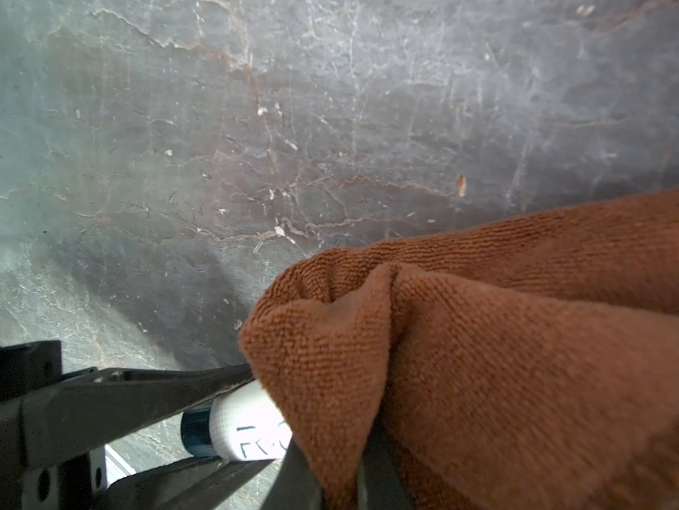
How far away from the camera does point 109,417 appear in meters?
0.098

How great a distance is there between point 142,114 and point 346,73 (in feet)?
0.366

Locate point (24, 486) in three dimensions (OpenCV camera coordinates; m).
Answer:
(-0.095, 0.065, 0.085)

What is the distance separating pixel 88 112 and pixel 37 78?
4.8 cm

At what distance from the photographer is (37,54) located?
0.538 feet

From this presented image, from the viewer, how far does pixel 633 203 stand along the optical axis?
3.33 inches

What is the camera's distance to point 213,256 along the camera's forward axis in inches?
5.78

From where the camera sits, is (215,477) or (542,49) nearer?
(542,49)

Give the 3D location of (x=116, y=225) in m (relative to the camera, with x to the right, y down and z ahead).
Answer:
(-0.133, -0.016, 0.168)

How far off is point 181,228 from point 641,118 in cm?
18.5

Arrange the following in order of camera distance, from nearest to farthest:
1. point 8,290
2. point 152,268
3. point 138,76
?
point 138,76 < point 152,268 < point 8,290

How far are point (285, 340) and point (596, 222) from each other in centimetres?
9.9

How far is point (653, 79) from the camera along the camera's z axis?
0.080 m

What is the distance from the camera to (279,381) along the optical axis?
0.072 metres

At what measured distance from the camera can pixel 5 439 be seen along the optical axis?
0.275ft

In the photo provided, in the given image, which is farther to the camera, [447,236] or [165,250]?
[165,250]

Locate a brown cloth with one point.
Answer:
(506,376)

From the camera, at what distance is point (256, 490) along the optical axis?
169mm
